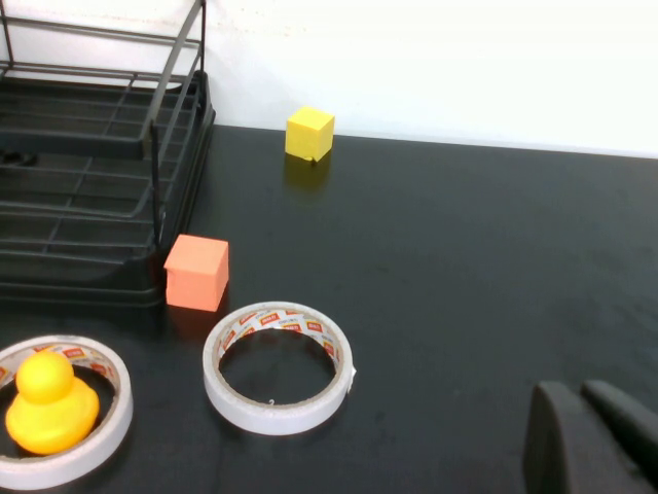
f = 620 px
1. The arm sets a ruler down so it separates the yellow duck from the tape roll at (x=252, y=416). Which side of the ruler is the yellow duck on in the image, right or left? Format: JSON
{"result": "left"}
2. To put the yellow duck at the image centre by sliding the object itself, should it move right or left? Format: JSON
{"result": "right"}
